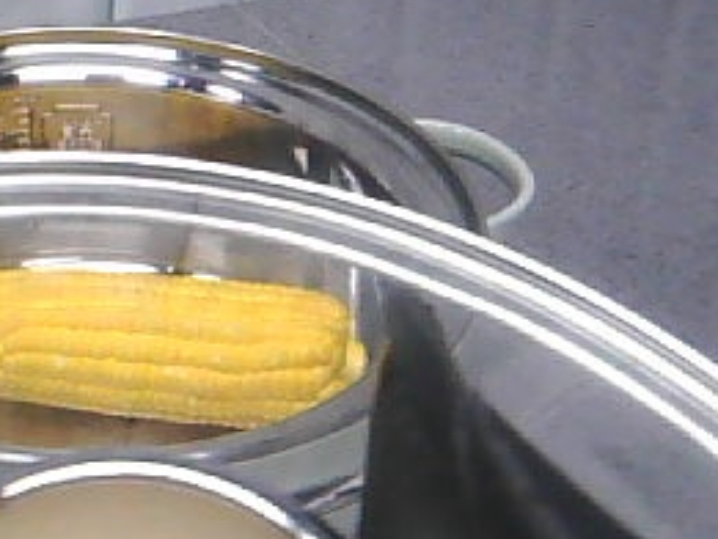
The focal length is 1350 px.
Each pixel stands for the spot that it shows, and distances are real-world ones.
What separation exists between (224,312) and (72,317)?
0.048 m

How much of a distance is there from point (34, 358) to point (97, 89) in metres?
0.117

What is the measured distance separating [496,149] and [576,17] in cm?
44.7

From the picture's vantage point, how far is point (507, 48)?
846mm

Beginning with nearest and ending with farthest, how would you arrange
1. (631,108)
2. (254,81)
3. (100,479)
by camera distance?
(100,479), (254,81), (631,108)

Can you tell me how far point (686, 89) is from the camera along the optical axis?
0.823 metres

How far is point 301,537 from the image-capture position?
0.104 m

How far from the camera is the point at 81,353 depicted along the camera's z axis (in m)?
0.423

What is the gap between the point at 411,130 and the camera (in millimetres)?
454

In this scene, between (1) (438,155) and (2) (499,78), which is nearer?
(1) (438,155)

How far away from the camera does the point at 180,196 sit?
0.653 feet

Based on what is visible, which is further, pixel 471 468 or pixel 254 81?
pixel 254 81

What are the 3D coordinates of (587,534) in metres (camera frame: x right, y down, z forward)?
(0.015, 0.017, 0.094)

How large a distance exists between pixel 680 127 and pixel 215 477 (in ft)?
2.325

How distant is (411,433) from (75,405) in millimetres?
327

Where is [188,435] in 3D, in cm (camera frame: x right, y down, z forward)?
(-5.4, 5.3, 42.9)

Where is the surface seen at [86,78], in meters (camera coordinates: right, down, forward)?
(-0.100, -0.071, 0.491)

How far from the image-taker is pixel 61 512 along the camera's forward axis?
0.332 feet

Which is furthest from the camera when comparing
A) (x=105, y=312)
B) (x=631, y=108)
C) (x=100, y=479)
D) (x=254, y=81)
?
(x=631, y=108)

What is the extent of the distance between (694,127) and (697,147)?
2.3 centimetres

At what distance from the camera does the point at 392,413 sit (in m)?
0.123

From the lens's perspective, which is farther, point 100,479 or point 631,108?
point 631,108

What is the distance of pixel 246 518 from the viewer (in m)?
0.103
